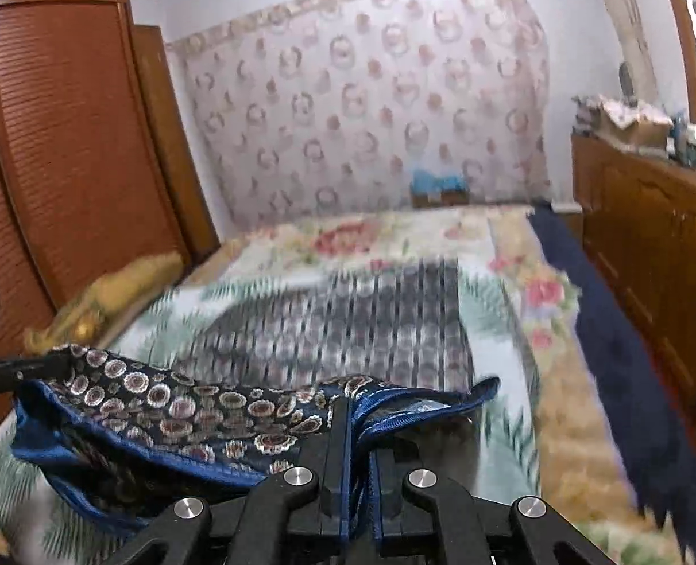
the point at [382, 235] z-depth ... 1.35 m
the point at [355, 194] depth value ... 2.22 m
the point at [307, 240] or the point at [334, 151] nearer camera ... the point at [307, 240]
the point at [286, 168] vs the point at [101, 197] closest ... the point at [101, 197]
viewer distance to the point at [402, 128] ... 1.97 m
